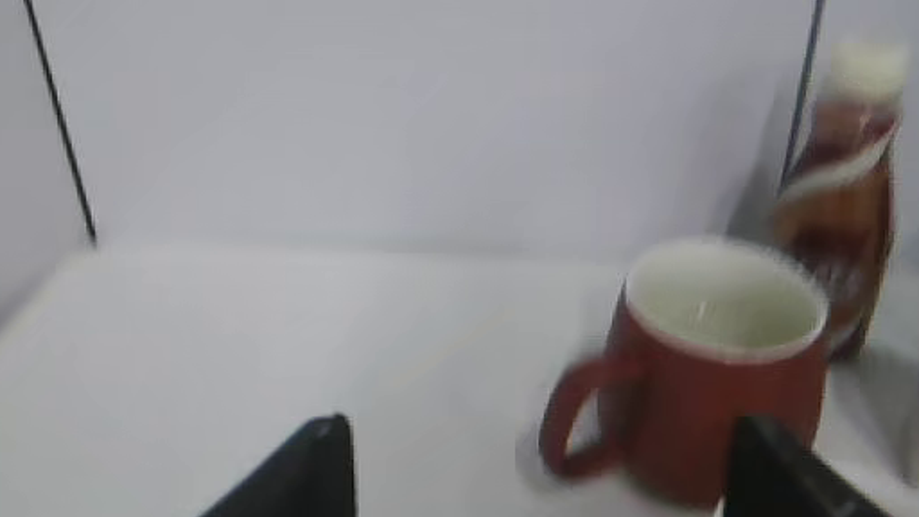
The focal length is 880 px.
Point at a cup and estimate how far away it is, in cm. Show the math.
Position in the image: (691, 372)
Endpoints: (606, 350), (820, 396)
Span in pixels = sqrt((820 - 606)^2 + (396 - 350)^2) = 219 px
Physical span ≈ 9.7 cm
Distance = focal length * physical span / span in pixels = 880 * 9.7 / 219 = 39.0 cm
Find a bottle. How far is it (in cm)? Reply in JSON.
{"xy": [831, 219], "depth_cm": 49.0}
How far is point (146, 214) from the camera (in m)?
0.65
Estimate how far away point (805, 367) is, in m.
0.39
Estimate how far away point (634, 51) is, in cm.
58.2
